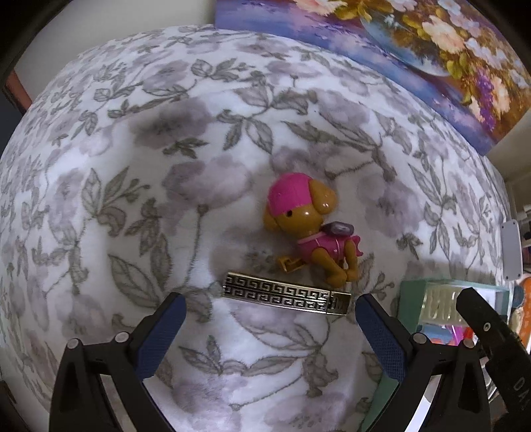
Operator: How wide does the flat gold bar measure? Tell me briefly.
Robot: Close to 0.015 metres.
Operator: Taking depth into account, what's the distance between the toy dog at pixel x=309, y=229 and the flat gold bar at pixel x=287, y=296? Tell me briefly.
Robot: Just about 0.041 metres.
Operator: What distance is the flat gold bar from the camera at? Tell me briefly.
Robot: The flat gold bar sits about 0.115 metres away.
